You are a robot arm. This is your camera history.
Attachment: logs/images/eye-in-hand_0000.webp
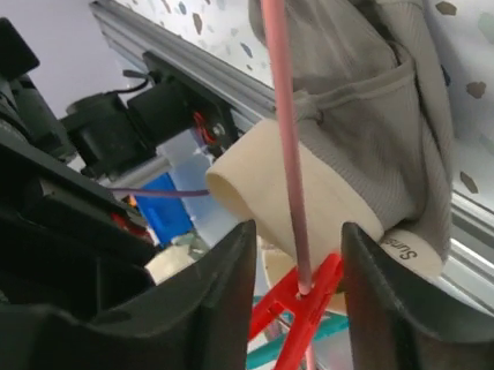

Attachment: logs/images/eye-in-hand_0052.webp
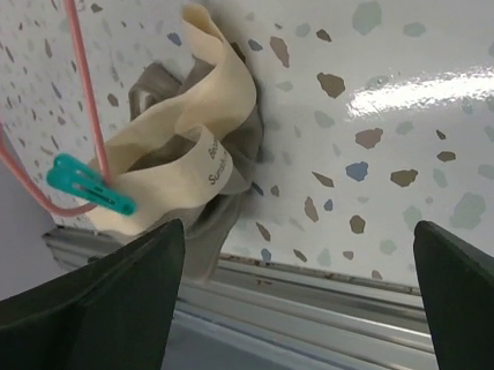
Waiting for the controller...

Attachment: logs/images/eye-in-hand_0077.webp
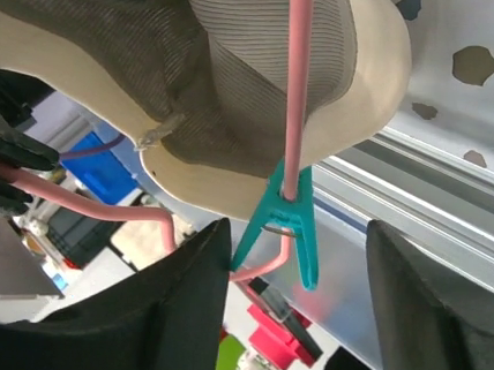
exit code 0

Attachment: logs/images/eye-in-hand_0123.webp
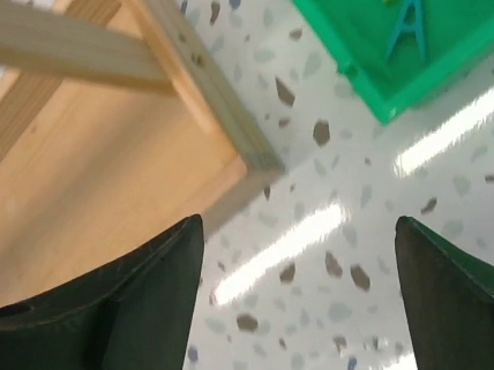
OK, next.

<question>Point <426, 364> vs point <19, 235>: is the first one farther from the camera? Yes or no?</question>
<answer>No.</answer>
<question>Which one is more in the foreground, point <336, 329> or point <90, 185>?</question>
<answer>Point <336, 329>.</answer>
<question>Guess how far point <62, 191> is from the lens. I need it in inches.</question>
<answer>19.7 inches.</answer>
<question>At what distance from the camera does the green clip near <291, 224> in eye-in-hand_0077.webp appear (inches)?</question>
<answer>5.8 inches.</answer>
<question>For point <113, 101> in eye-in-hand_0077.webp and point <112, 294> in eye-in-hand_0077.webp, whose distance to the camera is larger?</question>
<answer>Point <113, 101> in eye-in-hand_0077.webp.</answer>
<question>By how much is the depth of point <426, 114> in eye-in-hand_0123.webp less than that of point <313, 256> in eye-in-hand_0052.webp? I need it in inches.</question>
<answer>2.1 inches.</answer>
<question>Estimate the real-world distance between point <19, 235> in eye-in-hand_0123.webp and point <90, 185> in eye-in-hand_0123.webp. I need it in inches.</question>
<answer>5.3 inches.</answer>
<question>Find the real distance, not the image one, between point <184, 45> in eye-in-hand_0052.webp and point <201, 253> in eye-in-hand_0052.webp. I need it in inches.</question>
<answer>6.1 inches.</answer>
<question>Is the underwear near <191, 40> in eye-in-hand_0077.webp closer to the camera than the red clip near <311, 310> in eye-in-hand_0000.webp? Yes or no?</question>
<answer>No.</answer>
